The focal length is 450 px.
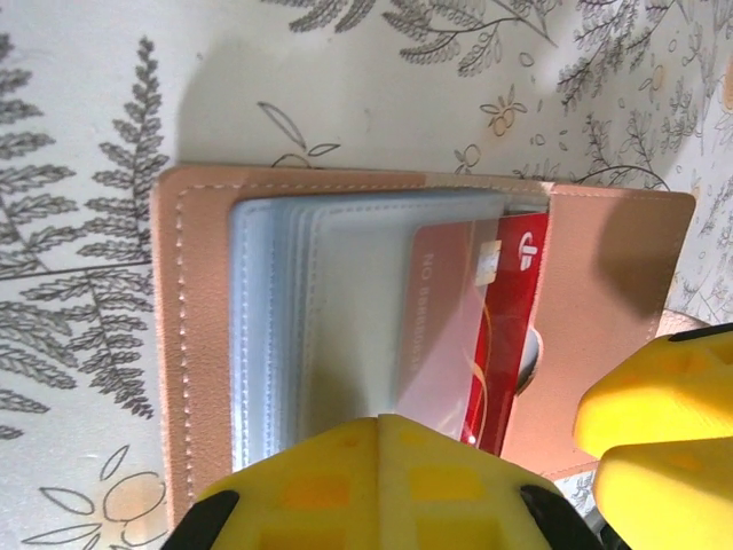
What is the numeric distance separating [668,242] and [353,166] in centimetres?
12.8

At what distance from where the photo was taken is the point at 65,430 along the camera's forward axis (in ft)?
0.236

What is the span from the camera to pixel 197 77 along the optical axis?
0.070 metres

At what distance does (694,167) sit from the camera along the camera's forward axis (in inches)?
8.72

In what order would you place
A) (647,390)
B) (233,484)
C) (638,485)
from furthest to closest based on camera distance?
(647,390) > (638,485) > (233,484)

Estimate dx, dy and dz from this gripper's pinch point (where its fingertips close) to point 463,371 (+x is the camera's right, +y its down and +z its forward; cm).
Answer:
(2.1, -1.0, 1.8)

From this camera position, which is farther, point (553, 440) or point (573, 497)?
point (573, 497)

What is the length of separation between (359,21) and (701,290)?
12.27 inches

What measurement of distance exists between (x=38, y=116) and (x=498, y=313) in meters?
0.101

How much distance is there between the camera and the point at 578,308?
0.464ft

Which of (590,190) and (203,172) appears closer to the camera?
(203,172)

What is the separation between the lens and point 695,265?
271mm

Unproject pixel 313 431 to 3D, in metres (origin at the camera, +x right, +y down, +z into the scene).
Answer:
(-0.011, 0.030, 0.086)

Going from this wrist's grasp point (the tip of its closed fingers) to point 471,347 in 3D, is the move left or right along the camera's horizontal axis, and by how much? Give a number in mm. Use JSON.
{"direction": "right", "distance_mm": 23}

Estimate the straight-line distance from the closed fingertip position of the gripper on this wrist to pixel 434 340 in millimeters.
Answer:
24

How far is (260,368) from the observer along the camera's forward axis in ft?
0.262

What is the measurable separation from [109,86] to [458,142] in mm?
76

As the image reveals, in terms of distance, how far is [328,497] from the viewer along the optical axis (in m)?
0.062

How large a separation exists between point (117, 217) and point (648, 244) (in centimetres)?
16.0

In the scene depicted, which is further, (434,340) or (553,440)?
(553,440)

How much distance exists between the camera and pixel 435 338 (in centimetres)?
10.0

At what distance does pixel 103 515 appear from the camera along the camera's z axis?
80 mm

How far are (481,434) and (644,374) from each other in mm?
46

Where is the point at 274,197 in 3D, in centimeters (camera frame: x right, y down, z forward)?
(-1.6, -1.3, 7.6)

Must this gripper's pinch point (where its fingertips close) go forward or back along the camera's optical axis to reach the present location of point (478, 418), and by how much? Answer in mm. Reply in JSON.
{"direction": "forward", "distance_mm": 31}

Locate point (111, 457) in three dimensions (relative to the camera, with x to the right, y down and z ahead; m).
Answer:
(-0.046, 0.032, 0.078)

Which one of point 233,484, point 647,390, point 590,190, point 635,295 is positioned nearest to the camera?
point 233,484
